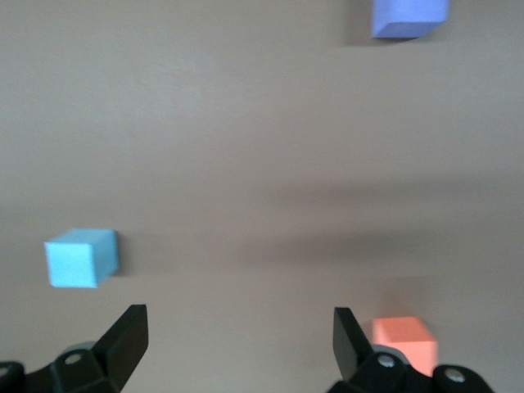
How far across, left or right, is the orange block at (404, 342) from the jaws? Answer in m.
0.202 to the right
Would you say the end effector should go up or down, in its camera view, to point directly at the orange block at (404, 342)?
down
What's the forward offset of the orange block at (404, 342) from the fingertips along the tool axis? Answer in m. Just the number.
0.240
